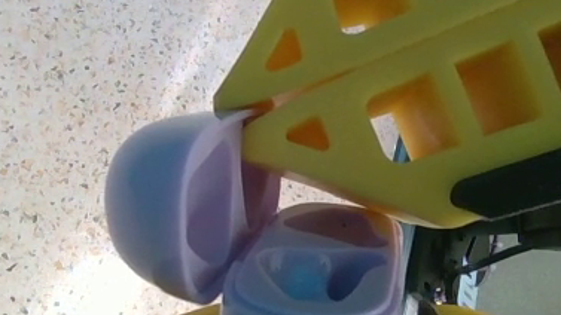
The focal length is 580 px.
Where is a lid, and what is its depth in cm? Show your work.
Position in the image: (188, 204)
Edges: (134, 271), (245, 111)
Size in pixels = √((245 - 134)² + (271 - 111)²) = 195 px
Real size ≈ 2.6 cm
Depth = focal length · real size / size in pixels = 580 · 2.6 / 195 = 7.7 cm
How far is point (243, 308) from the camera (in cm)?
6.5
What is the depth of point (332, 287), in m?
0.073
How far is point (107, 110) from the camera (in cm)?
27.5
